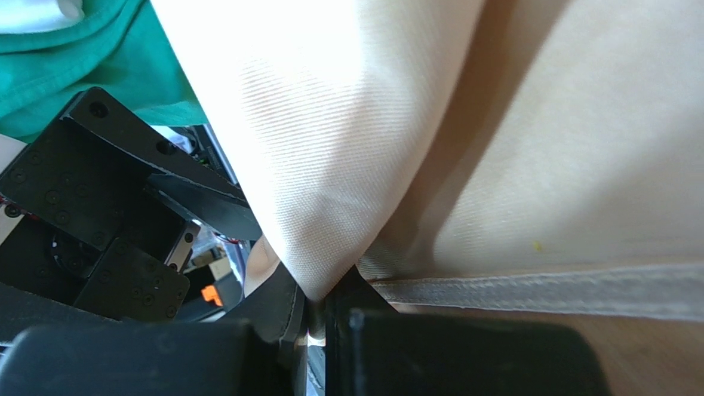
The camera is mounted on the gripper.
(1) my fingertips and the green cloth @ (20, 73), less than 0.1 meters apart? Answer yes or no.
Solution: No
